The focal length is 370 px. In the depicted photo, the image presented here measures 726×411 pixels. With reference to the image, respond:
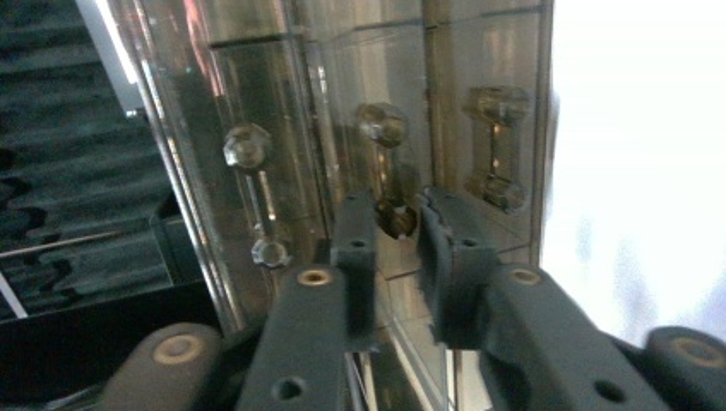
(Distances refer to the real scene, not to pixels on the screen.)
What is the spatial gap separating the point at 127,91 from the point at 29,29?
0.376 m

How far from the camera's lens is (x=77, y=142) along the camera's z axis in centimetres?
142.1

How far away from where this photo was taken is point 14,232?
149.9 centimetres

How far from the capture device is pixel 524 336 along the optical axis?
55 mm

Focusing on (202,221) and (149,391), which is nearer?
(149,391)

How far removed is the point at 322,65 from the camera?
0.300 feet

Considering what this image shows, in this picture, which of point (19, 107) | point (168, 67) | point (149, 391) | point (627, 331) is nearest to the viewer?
point (149, 391)

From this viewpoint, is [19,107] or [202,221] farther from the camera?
[19,107]

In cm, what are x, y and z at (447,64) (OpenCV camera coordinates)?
(2.2, -3.6, 9.5)

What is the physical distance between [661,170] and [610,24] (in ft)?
0.115

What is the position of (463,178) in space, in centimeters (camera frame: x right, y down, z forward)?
(2.8, -0.8, 10.5)

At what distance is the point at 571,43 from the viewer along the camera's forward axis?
9.6cm

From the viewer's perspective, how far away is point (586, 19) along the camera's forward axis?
0.296 feet

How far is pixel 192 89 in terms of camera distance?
0.083 m

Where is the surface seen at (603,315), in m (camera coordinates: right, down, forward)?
(0.070, 0.032, 0.108)

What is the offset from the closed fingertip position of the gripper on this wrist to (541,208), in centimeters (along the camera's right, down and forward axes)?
(4.6, -0.7, 0.1)

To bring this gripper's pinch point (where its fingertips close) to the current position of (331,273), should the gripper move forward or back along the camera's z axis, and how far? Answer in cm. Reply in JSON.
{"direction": "back", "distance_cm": 4.1}

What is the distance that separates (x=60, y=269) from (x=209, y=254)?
197.9 cm

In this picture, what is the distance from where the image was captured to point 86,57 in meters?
1.315

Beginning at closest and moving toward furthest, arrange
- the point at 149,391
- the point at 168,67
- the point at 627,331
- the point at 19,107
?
1. the point at 149,391
2. the point at 168,67
3. the point at 627,331
4. the point at 19,107

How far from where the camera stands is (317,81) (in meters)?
0.092

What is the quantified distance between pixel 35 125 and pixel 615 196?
6.016ft

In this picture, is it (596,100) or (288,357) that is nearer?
(288,357)

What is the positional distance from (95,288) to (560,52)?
2033 mm

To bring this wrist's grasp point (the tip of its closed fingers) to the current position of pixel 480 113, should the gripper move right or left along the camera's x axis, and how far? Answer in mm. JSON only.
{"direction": "right", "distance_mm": 20}

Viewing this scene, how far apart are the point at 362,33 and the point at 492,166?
4.7cm

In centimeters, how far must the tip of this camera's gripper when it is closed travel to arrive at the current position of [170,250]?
131.8
